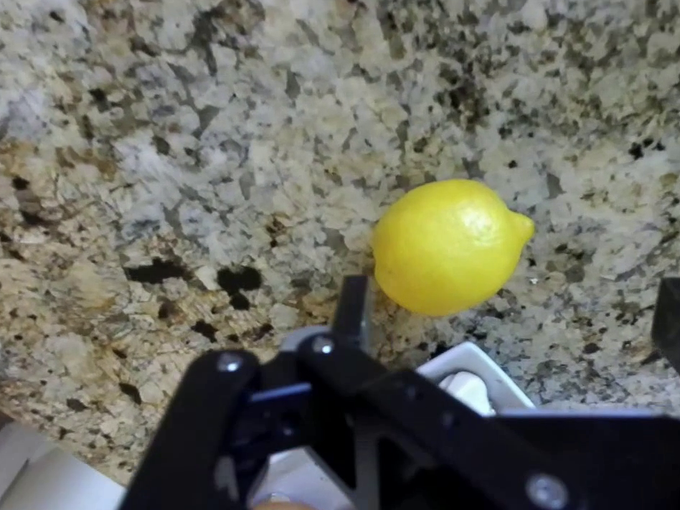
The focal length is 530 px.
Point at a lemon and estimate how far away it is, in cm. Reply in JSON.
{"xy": [450, 236], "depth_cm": 20.7}
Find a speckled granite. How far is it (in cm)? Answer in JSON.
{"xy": [199, 132], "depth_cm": 23.2}
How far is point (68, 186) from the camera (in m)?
0.242
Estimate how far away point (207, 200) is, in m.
0.249
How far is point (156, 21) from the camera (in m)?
0.209
